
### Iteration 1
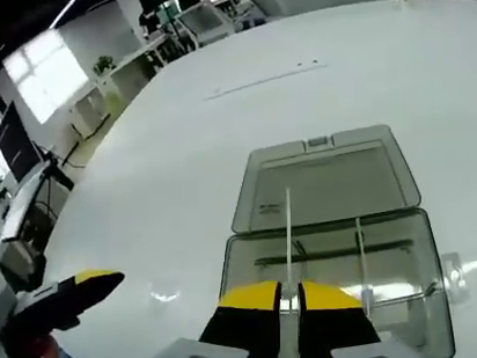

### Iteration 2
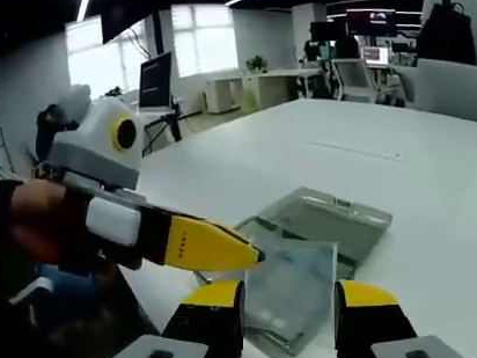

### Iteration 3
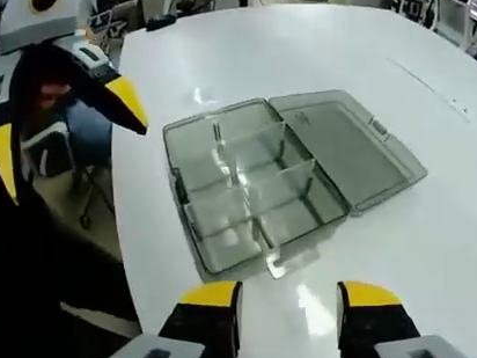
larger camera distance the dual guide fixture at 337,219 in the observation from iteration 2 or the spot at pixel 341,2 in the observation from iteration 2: The spot at pixel 341,2 in the observation from iteration 2
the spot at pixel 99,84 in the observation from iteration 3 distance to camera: 6.0 inches
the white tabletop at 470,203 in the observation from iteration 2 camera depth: 11.5 inches
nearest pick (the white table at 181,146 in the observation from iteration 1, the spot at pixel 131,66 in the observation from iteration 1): The white table at 181,146 in the observation from iteration 1
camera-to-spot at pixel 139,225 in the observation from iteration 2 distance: 4.7 inches
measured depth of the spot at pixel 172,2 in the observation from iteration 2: 163.6 inches
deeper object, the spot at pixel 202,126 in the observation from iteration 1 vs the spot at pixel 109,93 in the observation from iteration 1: The spot at pixel 109,93 in the observation from iteration 1
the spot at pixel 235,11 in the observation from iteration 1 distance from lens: 84.9 inches
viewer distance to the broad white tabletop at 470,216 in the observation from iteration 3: 7.6 inches
